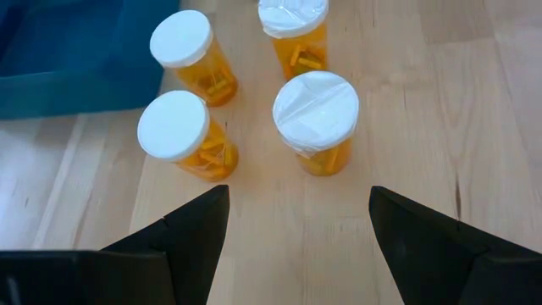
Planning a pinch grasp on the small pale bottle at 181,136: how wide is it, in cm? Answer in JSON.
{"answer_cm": 4.0}
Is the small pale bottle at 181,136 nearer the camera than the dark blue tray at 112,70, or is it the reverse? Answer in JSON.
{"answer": "small pale bottle"}
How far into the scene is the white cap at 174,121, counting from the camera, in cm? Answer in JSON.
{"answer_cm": 16.4}
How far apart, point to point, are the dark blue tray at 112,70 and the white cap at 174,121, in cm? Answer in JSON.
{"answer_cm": 9.1}
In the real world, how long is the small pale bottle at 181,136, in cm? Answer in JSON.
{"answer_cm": 7.3}
